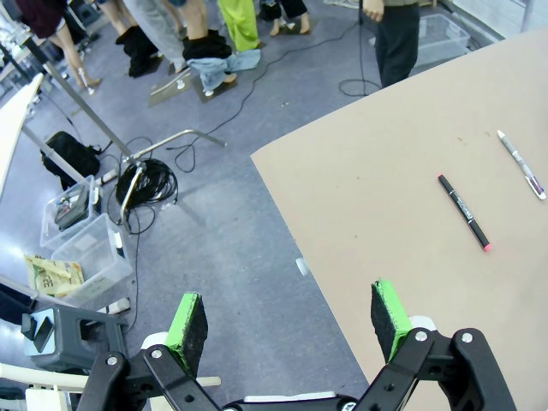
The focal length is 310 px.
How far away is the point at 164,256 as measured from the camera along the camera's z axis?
155.8cm

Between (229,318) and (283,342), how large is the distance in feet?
0.882

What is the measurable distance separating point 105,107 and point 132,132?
2.278 feet

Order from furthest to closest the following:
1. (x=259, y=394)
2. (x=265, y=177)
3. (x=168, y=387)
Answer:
(x=259, y=394), (x=265, y=177), (x=168, y=387)

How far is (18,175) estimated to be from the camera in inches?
104.92

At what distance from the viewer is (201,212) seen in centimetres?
162.1

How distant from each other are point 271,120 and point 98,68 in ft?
8.858

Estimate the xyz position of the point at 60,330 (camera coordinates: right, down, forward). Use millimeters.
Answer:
(-889, 503, 1011)

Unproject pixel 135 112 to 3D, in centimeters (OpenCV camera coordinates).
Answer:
(-112.0, -78.9, 227.4)

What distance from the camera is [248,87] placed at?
200.9 cm

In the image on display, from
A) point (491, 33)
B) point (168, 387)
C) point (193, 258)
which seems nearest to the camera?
point (168, 387)

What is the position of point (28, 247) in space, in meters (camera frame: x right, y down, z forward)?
(-2.085, 0.318, 2.048)

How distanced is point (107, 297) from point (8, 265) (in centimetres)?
156.5

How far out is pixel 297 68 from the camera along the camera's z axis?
198.1cm

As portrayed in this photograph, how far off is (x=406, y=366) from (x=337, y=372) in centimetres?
122.3

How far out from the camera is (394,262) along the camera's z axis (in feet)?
1.258

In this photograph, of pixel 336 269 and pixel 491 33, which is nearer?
pixel 336 269

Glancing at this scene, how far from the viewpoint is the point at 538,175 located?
36.9cm

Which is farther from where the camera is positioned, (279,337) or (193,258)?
(193,258)

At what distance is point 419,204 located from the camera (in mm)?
410

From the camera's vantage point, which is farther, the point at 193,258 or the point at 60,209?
the point at 60,209

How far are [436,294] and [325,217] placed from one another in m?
0.188

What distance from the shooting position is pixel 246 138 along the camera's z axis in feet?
5.873
